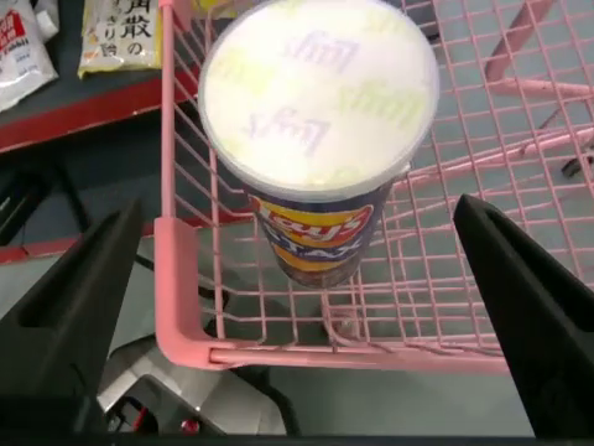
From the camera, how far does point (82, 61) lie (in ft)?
1.789

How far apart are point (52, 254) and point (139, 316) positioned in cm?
30.8

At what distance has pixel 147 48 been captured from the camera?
0.528m

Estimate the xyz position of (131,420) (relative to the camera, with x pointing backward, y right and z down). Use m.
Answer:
(-0.706, -0.295, 0.353)

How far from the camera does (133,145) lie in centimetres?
98.4

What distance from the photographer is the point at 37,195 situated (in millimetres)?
1033

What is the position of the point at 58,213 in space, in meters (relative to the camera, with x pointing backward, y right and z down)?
(-1.019, -0.622, -0.023)

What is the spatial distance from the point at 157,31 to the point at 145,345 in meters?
0.531

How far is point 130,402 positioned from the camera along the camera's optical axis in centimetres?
71.5

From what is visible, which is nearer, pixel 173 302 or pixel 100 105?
pixel 173 302

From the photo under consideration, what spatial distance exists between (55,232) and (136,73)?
669mm

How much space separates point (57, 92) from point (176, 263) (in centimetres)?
50.4

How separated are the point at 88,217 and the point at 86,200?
0.151 ft

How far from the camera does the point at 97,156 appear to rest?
1009mm

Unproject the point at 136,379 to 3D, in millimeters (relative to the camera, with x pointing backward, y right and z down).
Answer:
(-715, -290, 283)

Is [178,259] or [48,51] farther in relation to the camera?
[48,51]

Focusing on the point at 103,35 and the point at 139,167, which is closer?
the point at 103,35

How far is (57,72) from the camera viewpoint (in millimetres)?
577

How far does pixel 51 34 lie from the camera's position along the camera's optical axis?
0.582 meters

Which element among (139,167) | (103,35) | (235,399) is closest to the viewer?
(103,35)

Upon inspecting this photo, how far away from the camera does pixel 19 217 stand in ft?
3.361

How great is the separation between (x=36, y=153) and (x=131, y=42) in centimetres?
72.9

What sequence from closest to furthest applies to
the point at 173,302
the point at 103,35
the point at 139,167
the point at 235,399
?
the point at 173,302 → the point at 103,35 → the point at 235,399 → the point at 139,167
